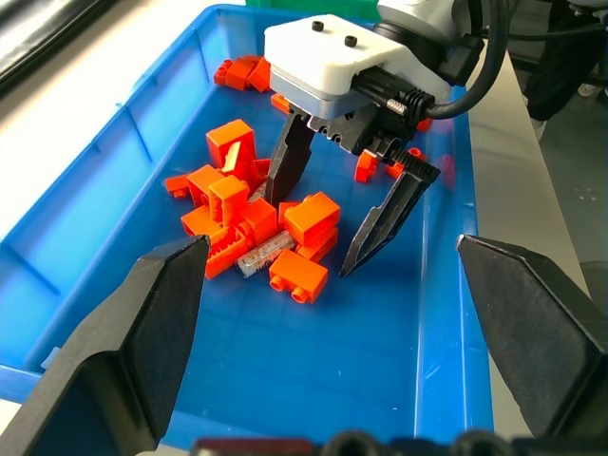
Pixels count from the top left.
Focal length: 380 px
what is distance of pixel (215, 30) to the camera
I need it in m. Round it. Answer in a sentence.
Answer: The range from the camera to pixel (215, 30) is 0.34 metres.
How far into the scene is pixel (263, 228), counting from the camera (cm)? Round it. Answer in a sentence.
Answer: The camera is separated from pixel (263, 228) by 22 centimetres.
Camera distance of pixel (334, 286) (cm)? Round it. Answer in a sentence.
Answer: Looking through the camera, pixel (334, 286) is about 23 centimetres away.
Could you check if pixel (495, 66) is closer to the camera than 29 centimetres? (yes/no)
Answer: yes
